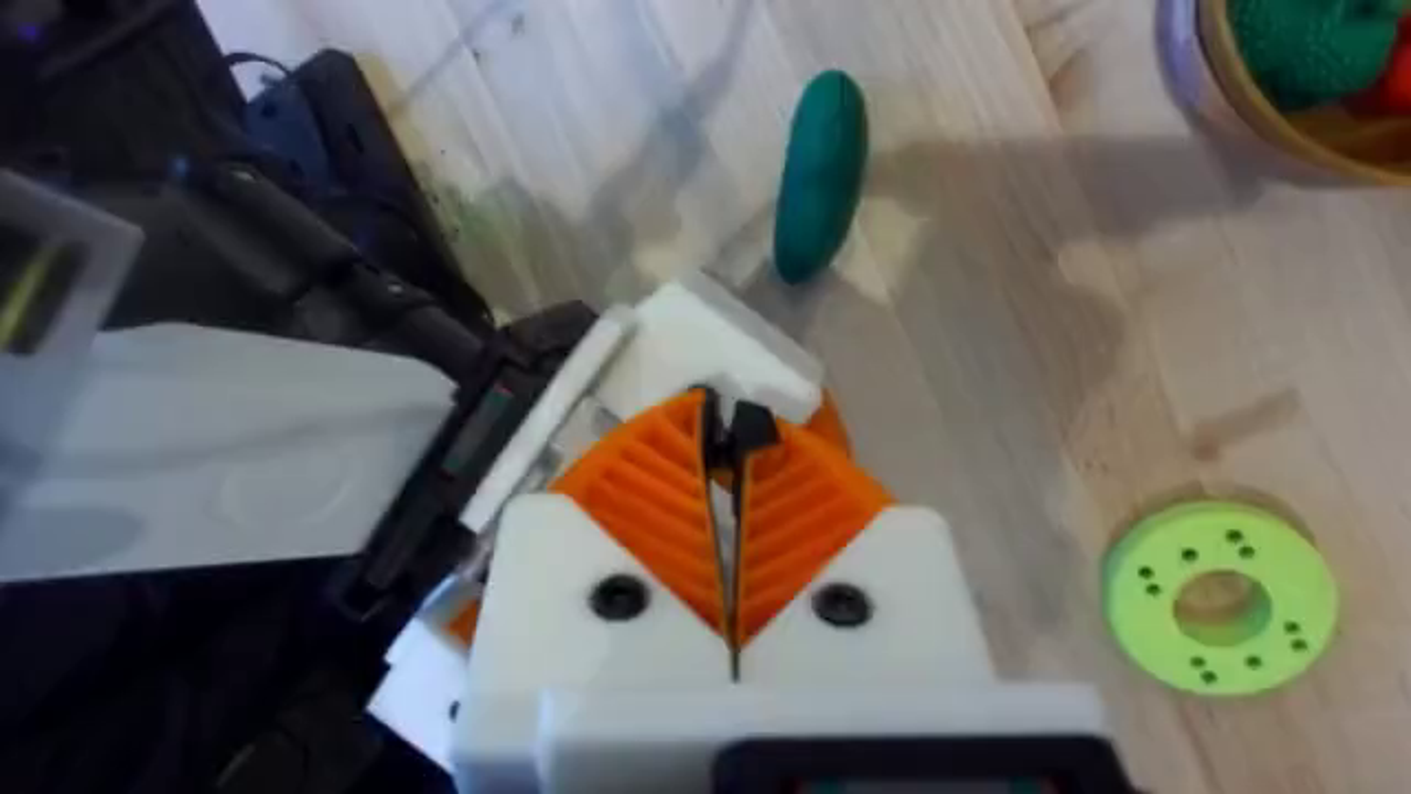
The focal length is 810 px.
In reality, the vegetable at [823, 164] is 3.5 cm wide.
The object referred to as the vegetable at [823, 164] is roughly 8.9 cm long.
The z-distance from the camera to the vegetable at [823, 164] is 33.5 cm.
